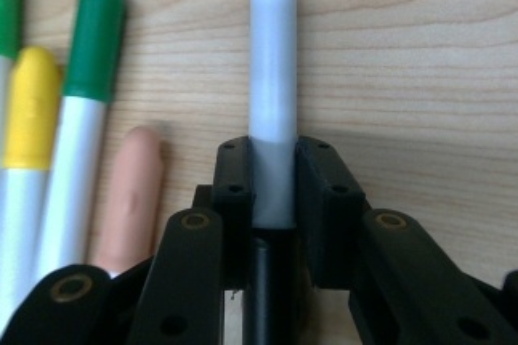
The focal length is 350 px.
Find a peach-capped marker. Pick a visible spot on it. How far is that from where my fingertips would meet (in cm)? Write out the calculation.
Where the fingertips would meet: pixel (265, 172), depth ≈ 11.2 cm
Peach-capped marker: pixel (124, 244), depth ≈ 11.3 cm
Forward = object depth − fingertip depth = 11.3 − 11.2 = 0.1 cm
Right of the fingertips ≈ -4.6 cm
Down from the fingertips ≈ 2.4 cm
Straight-line distance = √(forward² + right² + down²) = √(0.1² + (-4.6)² + 2.4²) = 5.2 cm
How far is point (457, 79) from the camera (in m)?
0.105
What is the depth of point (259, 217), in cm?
9.0
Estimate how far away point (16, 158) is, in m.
0.124
